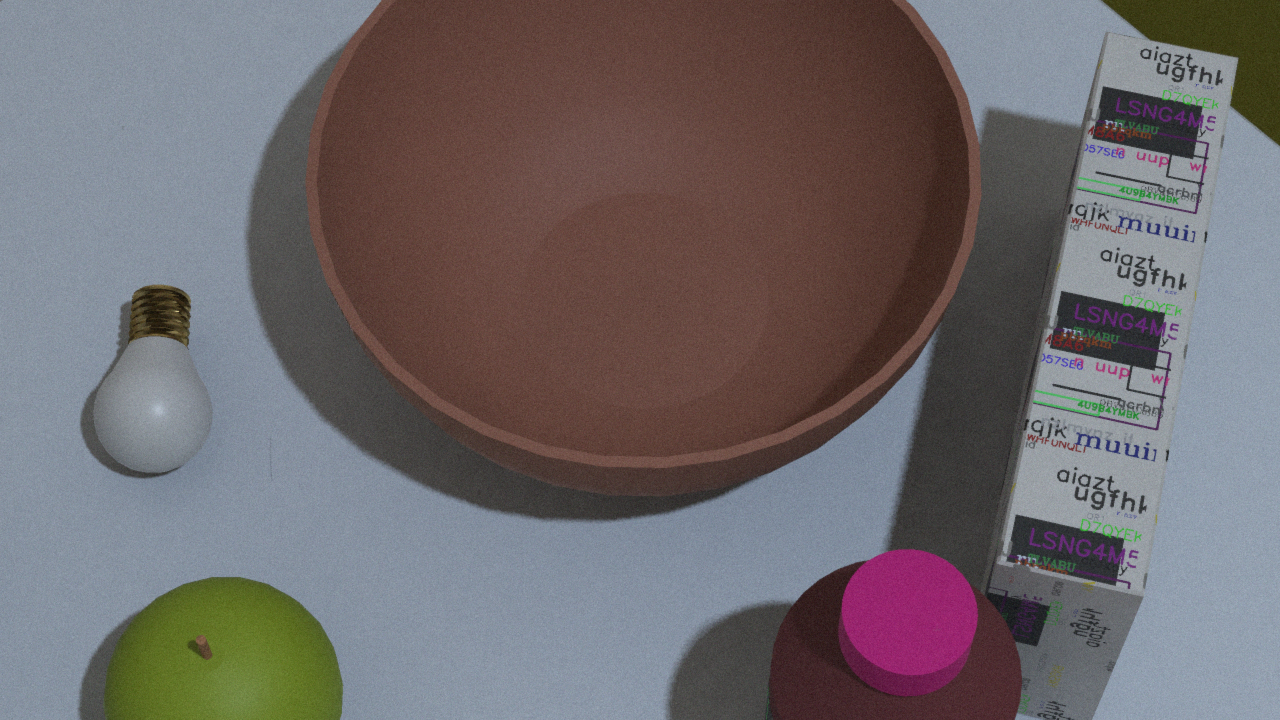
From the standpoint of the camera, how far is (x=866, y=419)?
73.4 cm

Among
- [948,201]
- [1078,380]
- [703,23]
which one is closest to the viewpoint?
[1078,380]

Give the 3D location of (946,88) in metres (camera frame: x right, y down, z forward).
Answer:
(0.082, -0.073, 0.699)

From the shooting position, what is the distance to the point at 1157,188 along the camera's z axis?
0.662 meters

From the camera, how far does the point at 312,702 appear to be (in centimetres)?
65.1

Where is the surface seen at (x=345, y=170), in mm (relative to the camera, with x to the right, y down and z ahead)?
(-80, -52, 710)

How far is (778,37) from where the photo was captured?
74.7cm

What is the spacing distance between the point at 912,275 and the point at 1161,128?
0.270ft

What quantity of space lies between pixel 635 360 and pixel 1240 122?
7.83 inches

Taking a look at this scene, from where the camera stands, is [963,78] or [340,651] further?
[963,78]

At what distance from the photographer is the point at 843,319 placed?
0.732 m

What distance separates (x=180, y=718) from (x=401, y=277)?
0.148 m

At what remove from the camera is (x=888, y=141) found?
2.403 feet

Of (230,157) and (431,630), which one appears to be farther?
(230,157)

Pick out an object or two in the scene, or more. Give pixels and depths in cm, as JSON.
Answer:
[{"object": "bowl", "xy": [643, 224], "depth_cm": 76.0}, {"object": "bottle", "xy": [894, 647], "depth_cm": 57.1}]

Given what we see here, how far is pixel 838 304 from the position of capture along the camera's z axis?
29.00 inches

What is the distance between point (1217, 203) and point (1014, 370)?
3.31 inches

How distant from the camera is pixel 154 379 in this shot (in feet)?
2.317
